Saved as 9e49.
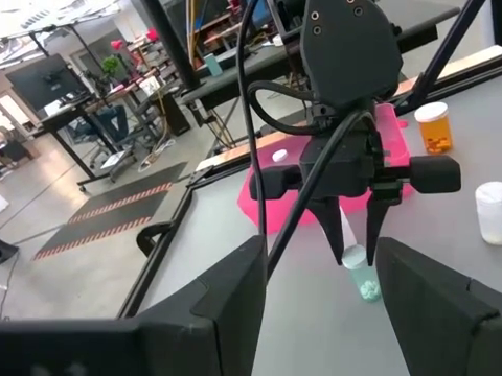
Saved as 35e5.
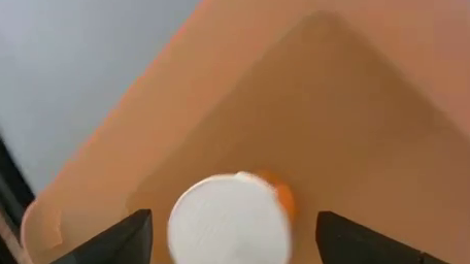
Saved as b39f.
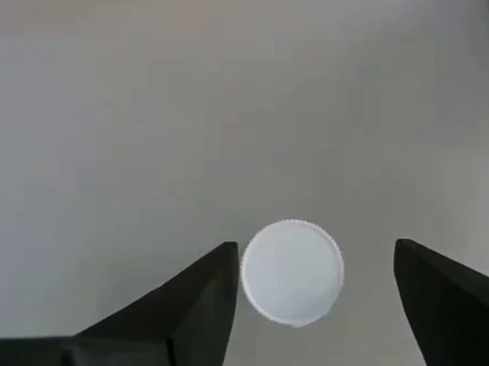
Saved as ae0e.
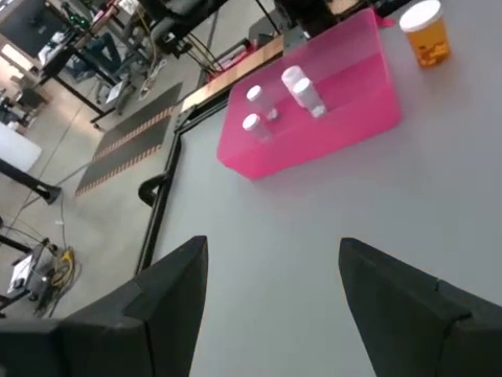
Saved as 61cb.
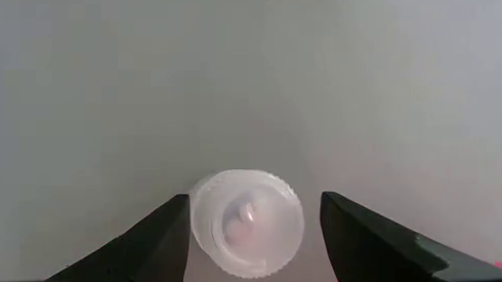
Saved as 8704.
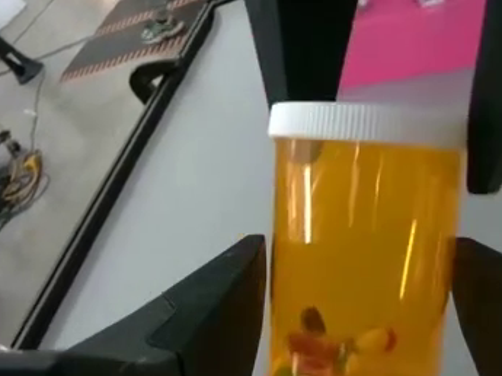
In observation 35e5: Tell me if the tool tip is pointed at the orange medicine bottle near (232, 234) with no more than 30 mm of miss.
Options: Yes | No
Yes
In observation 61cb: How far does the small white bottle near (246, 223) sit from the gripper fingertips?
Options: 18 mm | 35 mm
18 mm
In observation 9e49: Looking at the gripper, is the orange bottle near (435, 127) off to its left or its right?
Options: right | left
right
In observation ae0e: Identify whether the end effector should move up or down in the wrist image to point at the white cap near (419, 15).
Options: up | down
up
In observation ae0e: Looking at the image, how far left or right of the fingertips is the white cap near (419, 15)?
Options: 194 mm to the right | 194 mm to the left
194 mm to the right
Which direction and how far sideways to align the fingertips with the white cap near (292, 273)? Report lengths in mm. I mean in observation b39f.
10 mm to the left
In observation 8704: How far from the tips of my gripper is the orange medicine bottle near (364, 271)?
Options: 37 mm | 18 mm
18 mm
